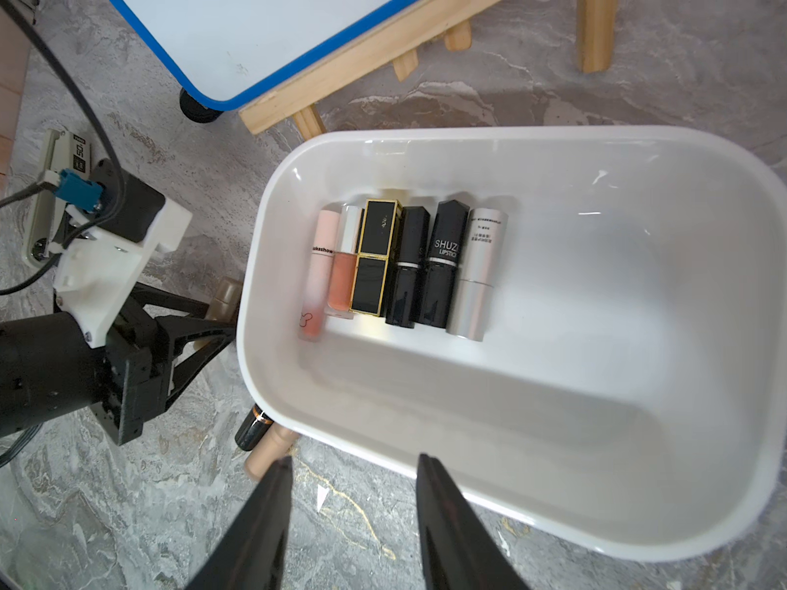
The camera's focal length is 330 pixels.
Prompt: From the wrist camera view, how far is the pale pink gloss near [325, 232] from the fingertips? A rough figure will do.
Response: roughly 7 inches

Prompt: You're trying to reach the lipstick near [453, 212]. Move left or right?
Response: Right.

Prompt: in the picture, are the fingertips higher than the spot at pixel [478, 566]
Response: Yes.

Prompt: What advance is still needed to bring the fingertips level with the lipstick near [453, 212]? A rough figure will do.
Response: That'd be 6 inches.

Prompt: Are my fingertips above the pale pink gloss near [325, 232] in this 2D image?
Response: No.

